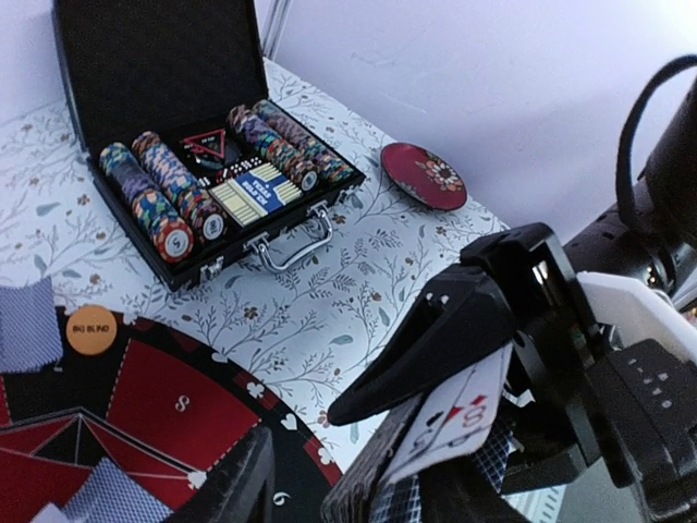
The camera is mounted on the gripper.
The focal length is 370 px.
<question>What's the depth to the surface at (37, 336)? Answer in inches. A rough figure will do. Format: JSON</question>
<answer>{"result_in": 9}</answer>
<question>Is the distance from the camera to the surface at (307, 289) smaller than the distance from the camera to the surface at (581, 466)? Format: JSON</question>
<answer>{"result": false}</answer>
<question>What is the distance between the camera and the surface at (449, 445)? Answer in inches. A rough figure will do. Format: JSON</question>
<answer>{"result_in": 3}</answer>
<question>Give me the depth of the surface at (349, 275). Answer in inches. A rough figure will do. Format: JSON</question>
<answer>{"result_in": 17}</answer>
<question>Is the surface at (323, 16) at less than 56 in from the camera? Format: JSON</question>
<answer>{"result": true}</answer>
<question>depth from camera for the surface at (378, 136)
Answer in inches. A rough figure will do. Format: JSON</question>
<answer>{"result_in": 25}</answer>
